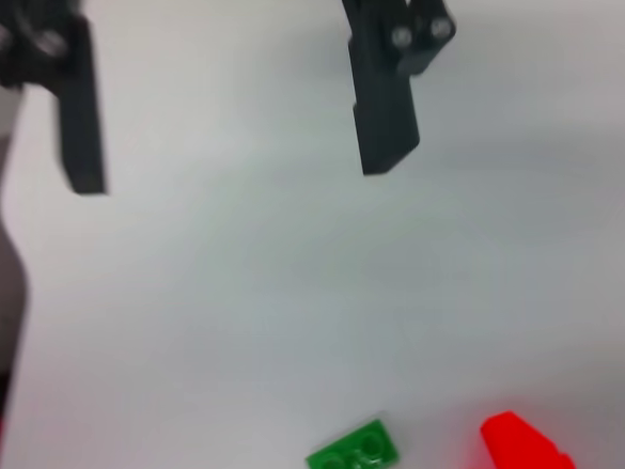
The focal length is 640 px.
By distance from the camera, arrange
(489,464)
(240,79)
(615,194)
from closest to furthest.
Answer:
(489,464), (615,194), (240,79)

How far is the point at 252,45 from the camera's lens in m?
0.338

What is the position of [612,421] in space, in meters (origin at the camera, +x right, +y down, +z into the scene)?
(0.112, 0.070, 0.240)

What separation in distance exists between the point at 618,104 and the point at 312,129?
0.472 feet

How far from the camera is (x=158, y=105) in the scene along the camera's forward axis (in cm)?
32.4

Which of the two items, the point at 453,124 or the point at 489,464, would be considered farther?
the point at 453,124

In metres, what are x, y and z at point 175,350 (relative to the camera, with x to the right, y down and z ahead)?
(-0.056, 0.048, 0.266)

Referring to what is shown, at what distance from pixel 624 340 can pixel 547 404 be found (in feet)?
0.136

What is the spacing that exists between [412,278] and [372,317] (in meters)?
0.025

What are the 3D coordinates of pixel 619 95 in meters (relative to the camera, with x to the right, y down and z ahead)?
(0.145, -0.066, 0.307)

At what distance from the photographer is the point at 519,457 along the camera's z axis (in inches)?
8.93

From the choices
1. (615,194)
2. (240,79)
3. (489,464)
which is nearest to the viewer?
(489,464)

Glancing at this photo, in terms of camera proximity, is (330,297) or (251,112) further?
(251,112)

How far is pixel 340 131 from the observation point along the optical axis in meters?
0.309

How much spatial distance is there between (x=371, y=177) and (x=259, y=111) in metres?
0.067

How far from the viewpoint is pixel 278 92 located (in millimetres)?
323

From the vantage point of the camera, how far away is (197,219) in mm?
293

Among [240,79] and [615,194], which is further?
[240,79]

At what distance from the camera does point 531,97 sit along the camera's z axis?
310mm

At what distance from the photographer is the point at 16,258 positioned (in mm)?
292

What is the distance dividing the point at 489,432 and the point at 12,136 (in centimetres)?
25.7

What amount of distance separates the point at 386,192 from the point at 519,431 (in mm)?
116

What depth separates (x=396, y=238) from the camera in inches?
11.06
